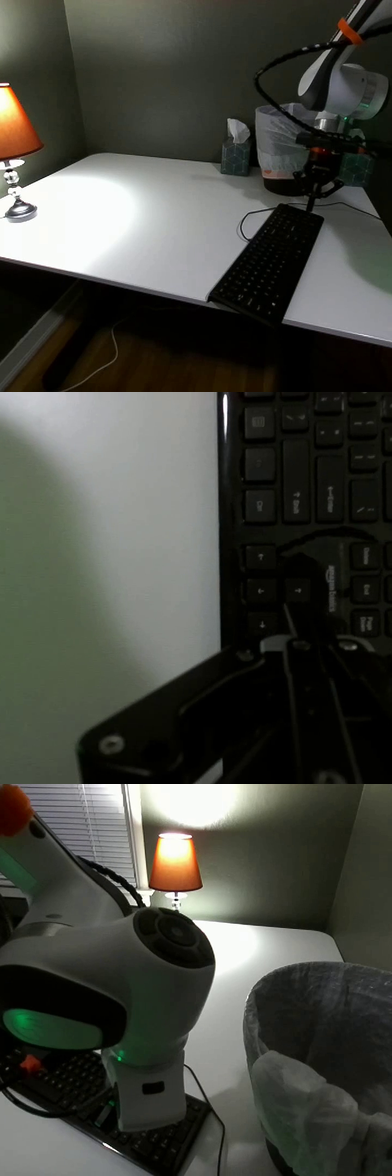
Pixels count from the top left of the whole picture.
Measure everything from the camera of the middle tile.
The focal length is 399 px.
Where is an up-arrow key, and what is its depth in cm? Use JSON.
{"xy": [299, 589], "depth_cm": 22.5}
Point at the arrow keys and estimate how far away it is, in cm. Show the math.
Location: (261, 590)
Opposite edges: (245, 591), (276, 591)
Apparent size = 276 - 245 = 31 px
Real size ≈ 1.7 cm
Depth = focal length * real size / apparent size = 399 * 1.7 / 31 = 21.9 cm
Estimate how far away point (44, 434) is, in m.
0.23
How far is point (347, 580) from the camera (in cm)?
22.7
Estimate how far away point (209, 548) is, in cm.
23.5
